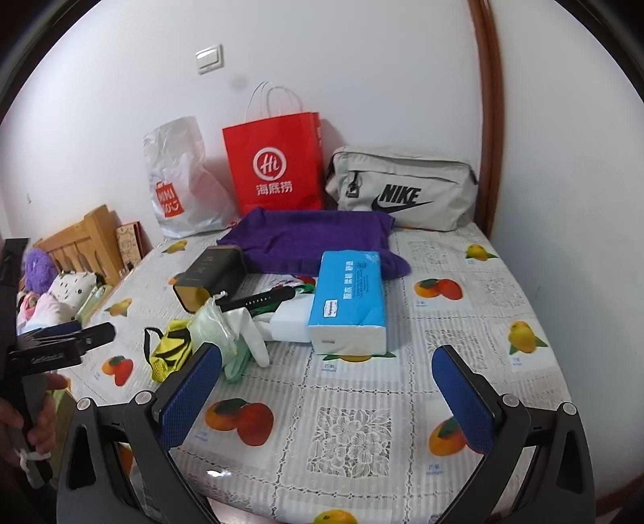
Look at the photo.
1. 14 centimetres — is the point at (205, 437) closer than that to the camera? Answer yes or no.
no
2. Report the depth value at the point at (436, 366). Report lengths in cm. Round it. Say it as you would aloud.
ten centimetres
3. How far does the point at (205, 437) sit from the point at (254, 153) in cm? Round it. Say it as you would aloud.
fifty-nine centimetres
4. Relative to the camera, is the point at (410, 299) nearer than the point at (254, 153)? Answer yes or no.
yes
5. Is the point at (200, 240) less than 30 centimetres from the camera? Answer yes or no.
no
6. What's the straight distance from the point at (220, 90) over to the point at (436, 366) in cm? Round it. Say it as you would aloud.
eighty-one centimetres
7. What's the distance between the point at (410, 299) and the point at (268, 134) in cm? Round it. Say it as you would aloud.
forty-eight centimetres
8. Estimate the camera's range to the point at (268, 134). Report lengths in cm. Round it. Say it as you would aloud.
fifty-one centimetres
